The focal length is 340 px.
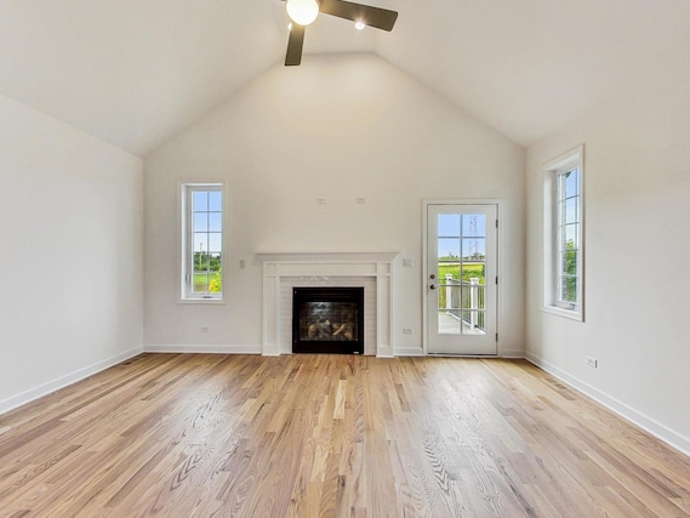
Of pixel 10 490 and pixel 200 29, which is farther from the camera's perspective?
pixel 200 29

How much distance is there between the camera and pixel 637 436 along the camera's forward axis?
2527mm

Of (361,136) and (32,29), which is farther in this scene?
(361,136)

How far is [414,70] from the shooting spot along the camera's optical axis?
445 centimetres

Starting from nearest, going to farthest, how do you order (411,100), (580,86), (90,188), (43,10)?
(43,10) → (580,86) → (90,188) → (411,100)

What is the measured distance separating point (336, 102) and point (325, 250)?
79.2 inches

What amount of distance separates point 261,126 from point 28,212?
2.73 meters

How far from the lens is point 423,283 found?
15.1 ft

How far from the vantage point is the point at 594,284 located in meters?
3.25

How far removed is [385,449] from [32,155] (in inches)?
153

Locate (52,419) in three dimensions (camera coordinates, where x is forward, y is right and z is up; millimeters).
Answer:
(2722, -2336, -1279)

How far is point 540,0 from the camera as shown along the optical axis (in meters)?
2.63

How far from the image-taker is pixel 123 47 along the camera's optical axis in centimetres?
305

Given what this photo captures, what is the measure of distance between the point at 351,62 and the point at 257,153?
5.81ft

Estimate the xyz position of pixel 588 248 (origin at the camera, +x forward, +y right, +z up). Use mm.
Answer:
(3323, 2347, 106)

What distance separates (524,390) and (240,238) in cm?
380

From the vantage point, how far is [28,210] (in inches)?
120

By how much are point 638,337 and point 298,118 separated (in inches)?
171

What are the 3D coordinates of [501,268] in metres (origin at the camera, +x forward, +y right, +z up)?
(4.54, 2.06, -0.13)

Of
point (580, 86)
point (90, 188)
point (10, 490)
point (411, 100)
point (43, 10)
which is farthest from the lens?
point (411, 100)

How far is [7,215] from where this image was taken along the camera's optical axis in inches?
112

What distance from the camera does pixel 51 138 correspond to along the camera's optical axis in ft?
10.8
